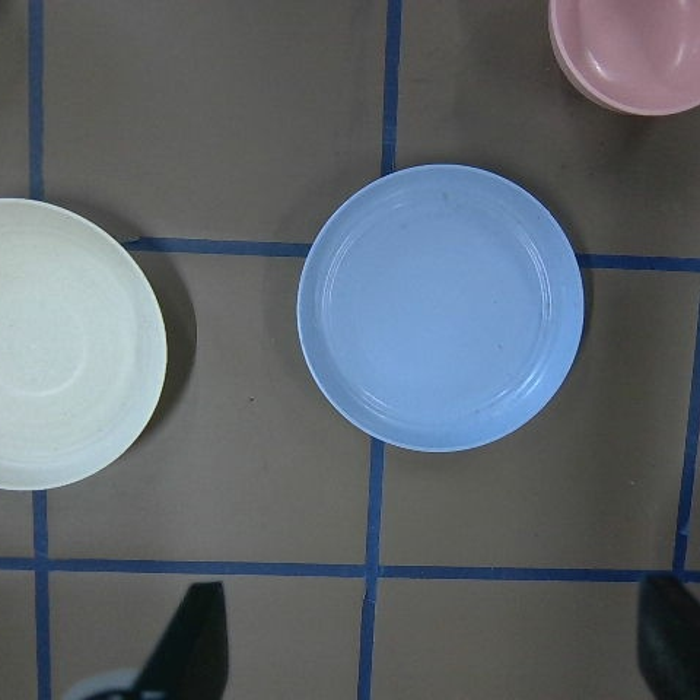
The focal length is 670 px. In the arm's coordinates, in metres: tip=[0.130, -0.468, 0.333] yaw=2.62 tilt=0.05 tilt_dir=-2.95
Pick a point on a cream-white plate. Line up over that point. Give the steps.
Cream-white plate: pixel (40, 346)
Going straight down, the gripper lands at: (380, 400)
Error right in the picture ≈ -0.243 m
Error up in the picture ≈ 0.044 m
Picture right, in the arm's axes = (cos(yaw), sin(yaw)) = (cos(2.62), sin(2.62)) = (-0.867, 0.498)
Picture up, in the arm's axes = (-sin(yaw), cos(yaw)) = (-0.498, -0.867)
Move = error right * picture right + error up * picture up = -0.243 * (-0.867, 0.498) + 0.044 * (-0.498, -0.867) = (0.189, -0.159) m
New position = tip + move = (0.130, -0.468) + (0.189, -0.159) = (0.319, -0.627) m
Length of the move = sqrt(0.189^2 + (-0.159)^2) = 0.247 m
Lined up before the move (within 0.02 m)? 0.247 >= 0.02, so no
